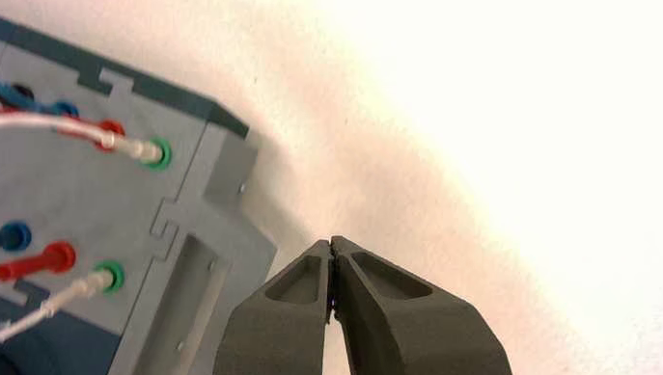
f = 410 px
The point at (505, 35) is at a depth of 0.26 metres.
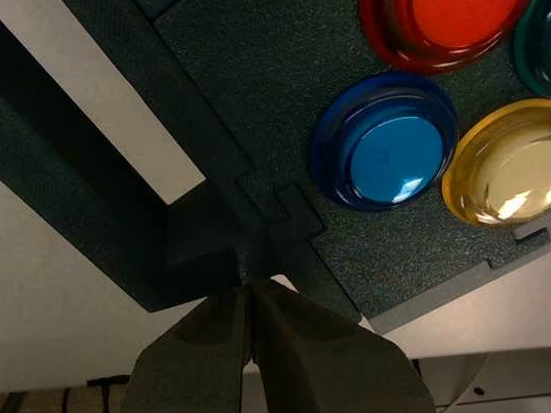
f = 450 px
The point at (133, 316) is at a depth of 0.24 metres.
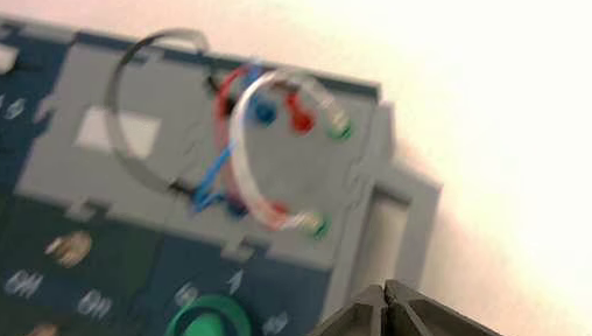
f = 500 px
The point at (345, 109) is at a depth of 0.28 metres.
